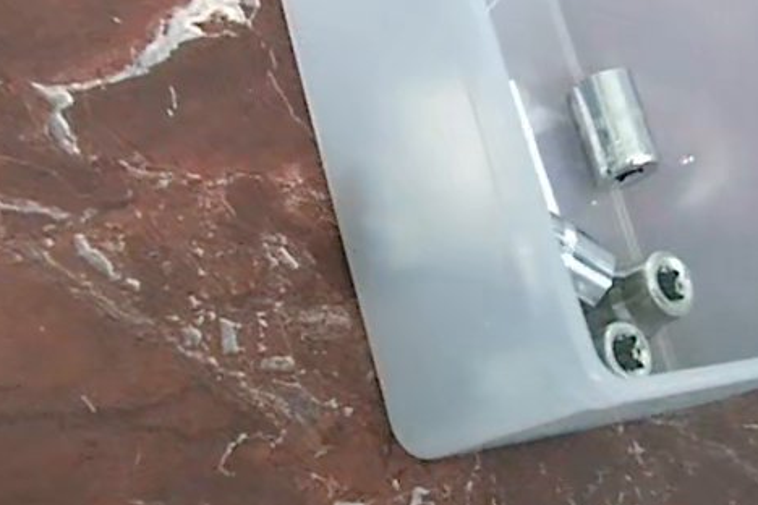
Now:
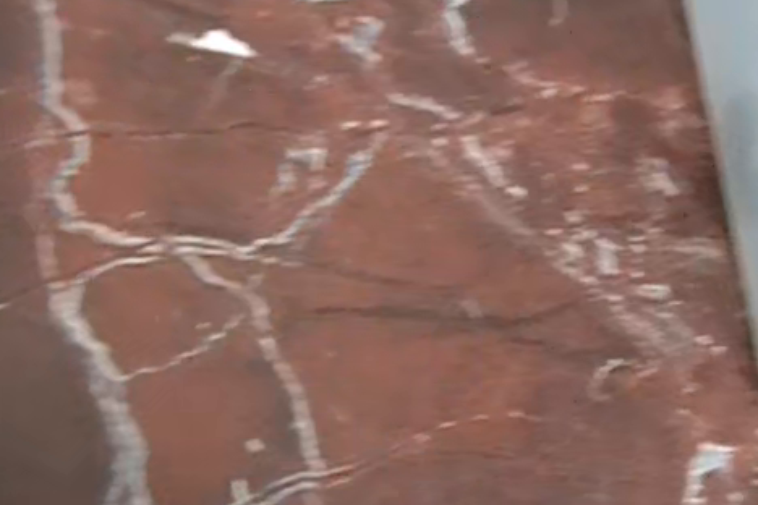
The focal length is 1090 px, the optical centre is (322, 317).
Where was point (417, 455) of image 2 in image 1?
out of view
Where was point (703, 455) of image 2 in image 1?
out of view
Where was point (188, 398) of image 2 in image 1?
out of view
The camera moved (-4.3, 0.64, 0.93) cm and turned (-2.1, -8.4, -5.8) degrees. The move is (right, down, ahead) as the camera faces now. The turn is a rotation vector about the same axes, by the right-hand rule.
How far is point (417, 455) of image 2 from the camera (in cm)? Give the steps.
Same point in image 1: out of view, so can't triangulate
Depth ≈ 19.3 cm
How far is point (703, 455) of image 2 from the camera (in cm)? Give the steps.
Same point in image 1: out of view, so can't triangulate
Depth ≈ 21.6 cm
